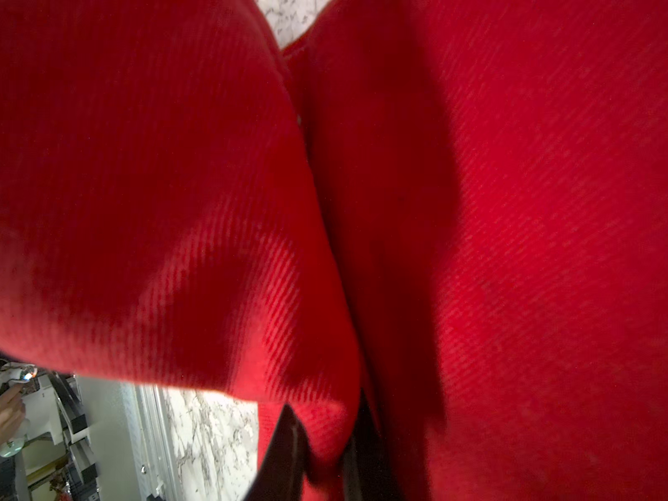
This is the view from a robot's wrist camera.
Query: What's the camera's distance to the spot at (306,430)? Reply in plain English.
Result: Close to 2.7 inches.
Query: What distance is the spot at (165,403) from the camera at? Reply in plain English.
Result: 9.6 inches or so.
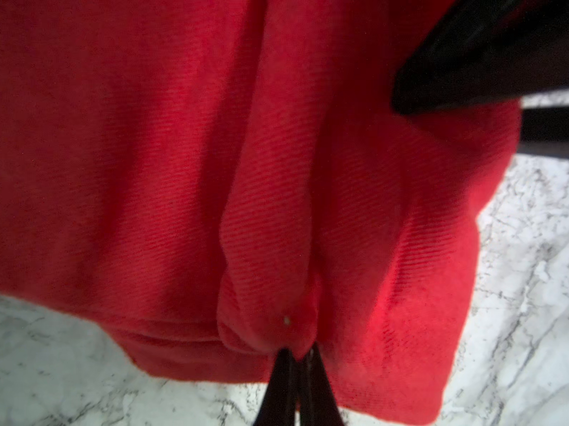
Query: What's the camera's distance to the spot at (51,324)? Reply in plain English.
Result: Close to 4.1 inches.
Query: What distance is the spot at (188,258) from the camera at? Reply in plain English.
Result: 3.5 inches or so.
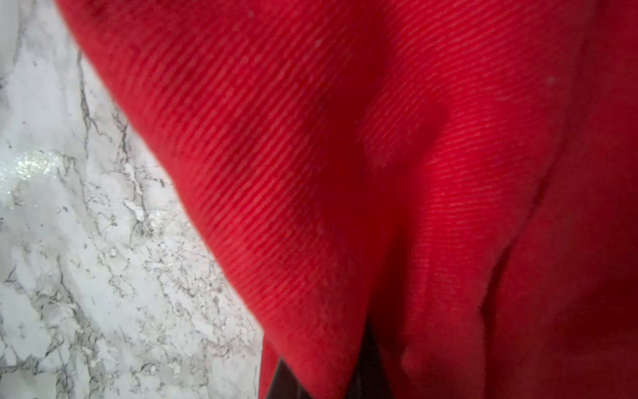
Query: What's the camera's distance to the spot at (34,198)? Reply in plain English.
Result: Close to 6.4 inches.
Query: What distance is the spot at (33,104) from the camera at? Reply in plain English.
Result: 5.6 inches or so.
